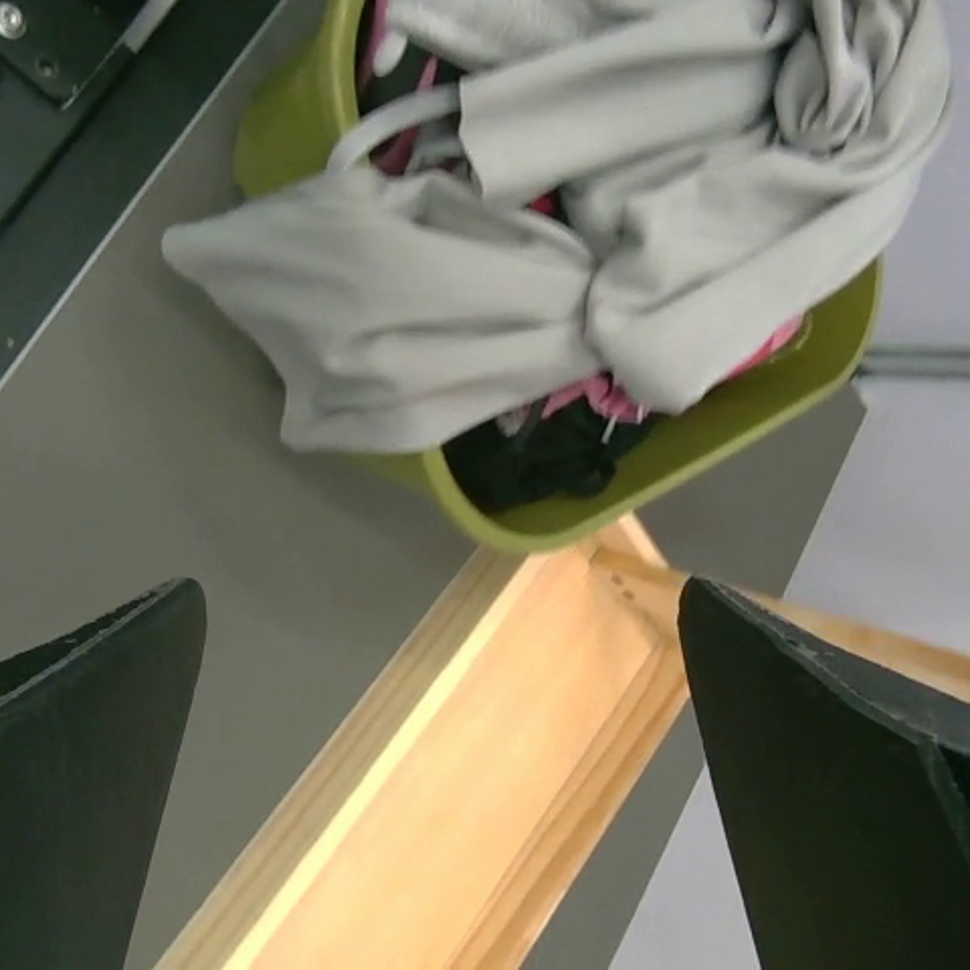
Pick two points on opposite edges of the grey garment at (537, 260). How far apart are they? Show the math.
Physical span ≈ 31.6 cm
Edge pixels: (287, 396), (944, 40)
Apparent span = √((944 - 287)² + (396 - 40)²) = 747 px
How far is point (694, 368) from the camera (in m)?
0.304
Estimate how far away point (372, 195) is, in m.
0.292
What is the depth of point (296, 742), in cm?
50.9
